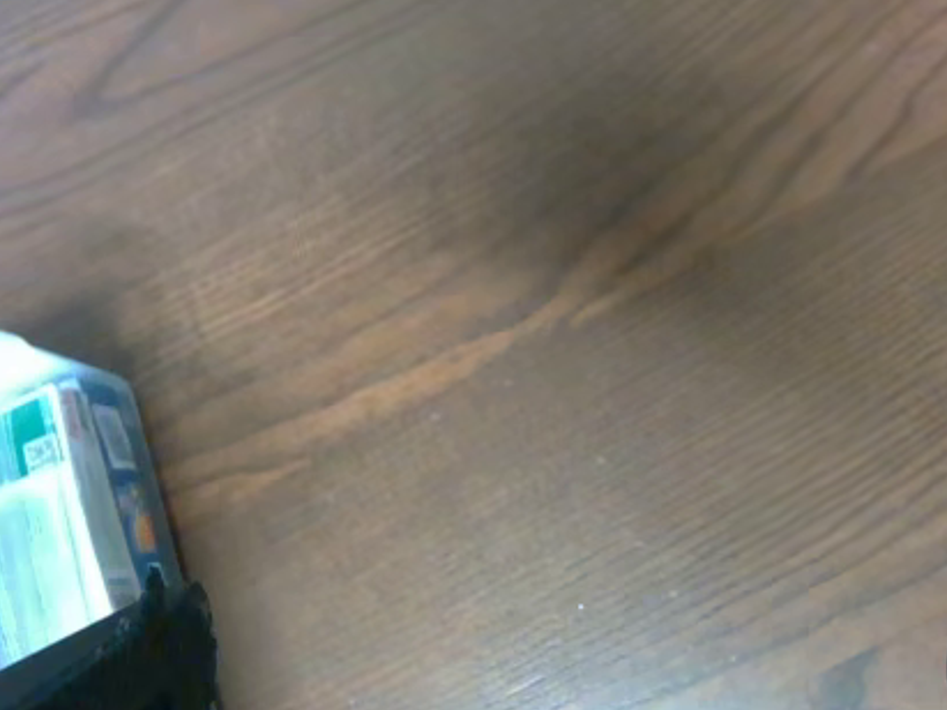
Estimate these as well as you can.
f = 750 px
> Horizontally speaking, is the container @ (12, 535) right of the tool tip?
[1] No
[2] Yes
1
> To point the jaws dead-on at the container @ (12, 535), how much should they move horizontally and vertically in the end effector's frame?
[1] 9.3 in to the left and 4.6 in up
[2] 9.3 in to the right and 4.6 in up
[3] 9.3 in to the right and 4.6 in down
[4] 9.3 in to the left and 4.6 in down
4
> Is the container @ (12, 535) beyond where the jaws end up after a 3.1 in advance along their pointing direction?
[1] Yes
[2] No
1
